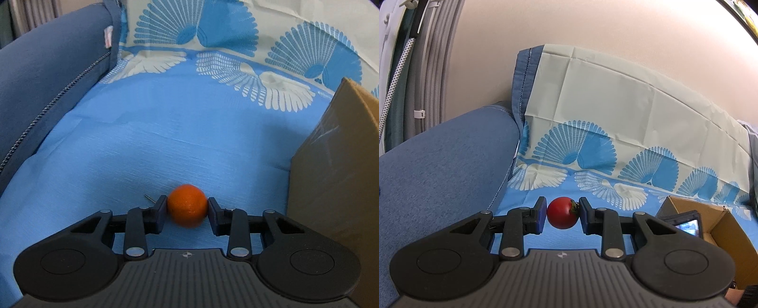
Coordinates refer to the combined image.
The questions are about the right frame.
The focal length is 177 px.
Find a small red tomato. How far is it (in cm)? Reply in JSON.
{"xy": [561, 213], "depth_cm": 13.3}
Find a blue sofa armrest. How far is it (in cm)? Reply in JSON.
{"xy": [442, 165], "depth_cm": 21.5}
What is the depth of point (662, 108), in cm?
53.9
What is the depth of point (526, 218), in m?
0.100
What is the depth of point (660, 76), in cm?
52.6
